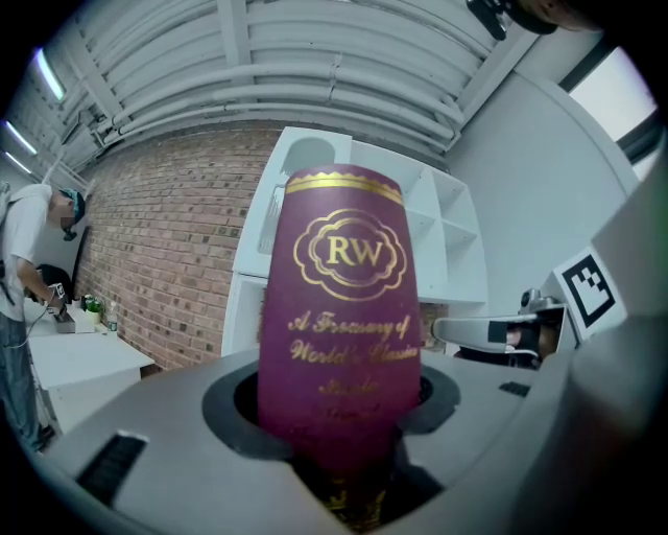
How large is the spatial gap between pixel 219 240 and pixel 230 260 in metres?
0.13

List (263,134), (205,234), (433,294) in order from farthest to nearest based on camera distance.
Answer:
(263,134) > (205,234) > (433,294)

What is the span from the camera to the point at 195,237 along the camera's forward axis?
682mm

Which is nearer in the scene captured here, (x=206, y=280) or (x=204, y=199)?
(x=206, y=280)

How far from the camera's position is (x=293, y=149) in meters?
0.52

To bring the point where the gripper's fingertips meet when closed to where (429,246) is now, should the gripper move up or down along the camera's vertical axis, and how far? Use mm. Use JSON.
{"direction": "up", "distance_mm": 142}

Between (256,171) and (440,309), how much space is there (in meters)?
1.40

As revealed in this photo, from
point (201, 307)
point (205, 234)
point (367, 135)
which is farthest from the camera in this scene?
point (367, 135)

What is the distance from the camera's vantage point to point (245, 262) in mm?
402

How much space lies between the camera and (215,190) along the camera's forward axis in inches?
29.73

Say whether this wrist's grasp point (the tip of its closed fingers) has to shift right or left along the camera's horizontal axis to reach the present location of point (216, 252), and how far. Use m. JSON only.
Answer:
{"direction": "left", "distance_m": 0.605}

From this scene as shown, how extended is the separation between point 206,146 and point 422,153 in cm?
179.4

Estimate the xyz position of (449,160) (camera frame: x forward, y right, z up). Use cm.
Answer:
(109.7, 105.8, 98.5)

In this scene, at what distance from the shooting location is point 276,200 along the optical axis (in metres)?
0.47

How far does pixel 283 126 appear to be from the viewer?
0.96 m

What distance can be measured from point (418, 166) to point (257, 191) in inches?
29.21

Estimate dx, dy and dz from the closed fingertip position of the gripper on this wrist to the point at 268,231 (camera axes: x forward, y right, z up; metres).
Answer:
(0.330, -0.202, 0.159)

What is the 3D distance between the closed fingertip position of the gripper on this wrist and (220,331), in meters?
0.78

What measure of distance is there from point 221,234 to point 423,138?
1.60m

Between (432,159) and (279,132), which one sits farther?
(432,159)

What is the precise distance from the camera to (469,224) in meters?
0.67

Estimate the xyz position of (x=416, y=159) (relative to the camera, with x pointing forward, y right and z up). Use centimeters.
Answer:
(109.3, 69.8, 91.3)

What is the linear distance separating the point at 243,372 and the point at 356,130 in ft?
5.18

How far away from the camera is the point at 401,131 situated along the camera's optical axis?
95.8 cm

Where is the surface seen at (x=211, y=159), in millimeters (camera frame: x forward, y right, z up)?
(796, -848, 744)

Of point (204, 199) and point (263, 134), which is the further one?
point (263, 134)

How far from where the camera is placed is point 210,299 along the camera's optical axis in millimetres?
638
